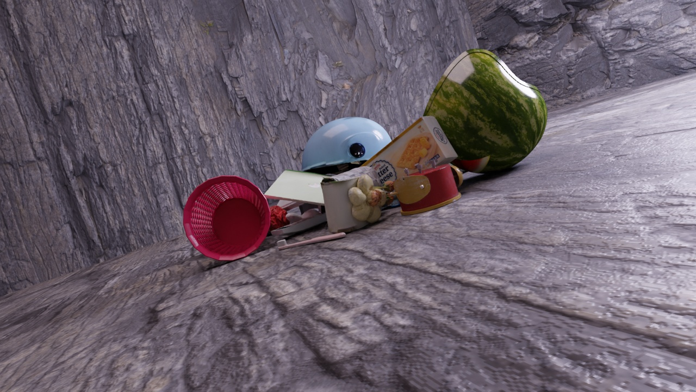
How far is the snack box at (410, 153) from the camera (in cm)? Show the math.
Edge pixels: (379, 181), (444, 132)
Actual span parallel to the image plane ≈ 17.4 cm
Span in pixels = √((444 − 379)² + (181 − 132)²) = 81 px
Focal length ≈ 500 px
Depth = focal length × actual span / span in pixels = 500 × 17.4 / 81 = 107.4 cm
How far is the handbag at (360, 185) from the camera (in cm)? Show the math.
Edge pixels: (325, 213), (386, 195)
Actual span parallel to the image plane ≈ 12.6 cm
Span in pixels = √((386 − 325)² + (213 − 195)²) = 64 px
Depth = focal length × actual span / span in pixels = 500 × 12.6 / 64 = 98.4 cm
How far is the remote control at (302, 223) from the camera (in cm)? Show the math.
Edge pixels: (271, 234), (326, 216)
Actual span parallel to the image plane ≈ 13.7 cm
Span in pixels = √((326 − 271)² + (234 − 216)²) = 58 px
Depth = focal length × actual span / span in pixels = 500 × 13.7 / 58 = 118.1 cm
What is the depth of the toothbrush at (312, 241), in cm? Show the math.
Edge pixels: (277, 246), (345, 233)
Actual span parallel to the image plane ≈ 13.2 cm
Span in pixels = √((345 − 277)² + (246 − 233)²) = 69 px
Depth = focal length × actual span / span in pixels = 500 × 13.2 / 69 = 95.7 cm
